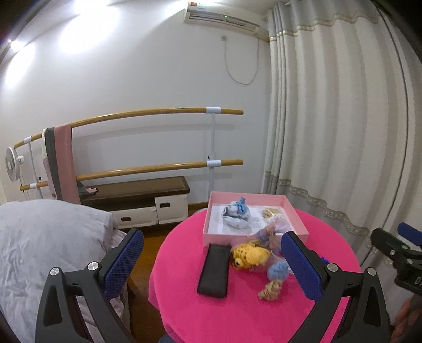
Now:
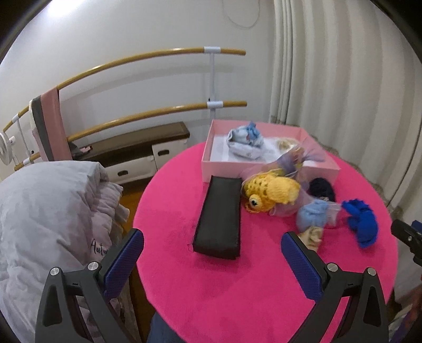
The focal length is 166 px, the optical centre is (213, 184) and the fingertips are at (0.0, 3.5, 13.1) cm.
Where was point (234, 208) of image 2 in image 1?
[224, 264]
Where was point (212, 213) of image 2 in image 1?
[208, 268]
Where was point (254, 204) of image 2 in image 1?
[237, 264]
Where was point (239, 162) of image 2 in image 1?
[230, 234]
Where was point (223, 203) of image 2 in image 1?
[216, 260]
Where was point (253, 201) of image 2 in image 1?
[237, 263]
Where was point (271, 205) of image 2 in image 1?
[248, 265]
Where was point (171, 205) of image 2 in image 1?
[179, 263]
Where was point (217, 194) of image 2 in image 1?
[213, 256]
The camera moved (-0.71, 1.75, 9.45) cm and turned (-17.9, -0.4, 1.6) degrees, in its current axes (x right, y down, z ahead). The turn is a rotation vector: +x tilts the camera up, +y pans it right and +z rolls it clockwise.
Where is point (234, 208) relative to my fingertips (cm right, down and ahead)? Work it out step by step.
Match in image 1: (224, 264)
Lens distortion: small
With the camera's turn undone = (224, 264) rotated by (17.9, 0.4, -1.6) degrees = (225, 207)
Disparity in x = 225 − 234 = -9 px, too small to triangulate
Estimated depth ≈ 28.1 cm
Right of the camera = (x − centre x) × depth / focal length = (234 − 213) × 28.1 / 166 = 3.6 cm
Down from the camera = (y − centre y) × depth / focal length = (208 − 184) × 28.1 / 166 = 4.1 cm
From the fingertips = (right, down, depth) − fingertips = (3.6, 4.1, 28.1) − (0.0, 3.5, 13.1) = (3.6, 0.6, 15.0) cm
Is that point where the fingertips would close? no
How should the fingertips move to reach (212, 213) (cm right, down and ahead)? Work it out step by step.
Match in image 1: (208, 268)
Lens distortion: small
With the camera's turn undone = (208, 268) rotated by (17.9, 0.4, -1.6) degrees = (211, 210)
Disparity in y = 210 − 213 = -3 px, too small to triangulate
Estimated depth ≈ 27.4 cm
Right of the camera = (x − centre x) × depth / focal length = (212 − 213) × 27.4 / 166 = -0.2 cm
Down from the camera = (y − centre y) × depth / focal length = (213 − 184) × 27.4 / 166 = 4.8 cm
From the fingertips = (right, down, depth) − fingertips = (-0.2, 4.8, 27.4) − (0.0, 3.5, 13.1) = (-0.2, 1.3, 14.3) cm
Is that point where the fingertips would close? no
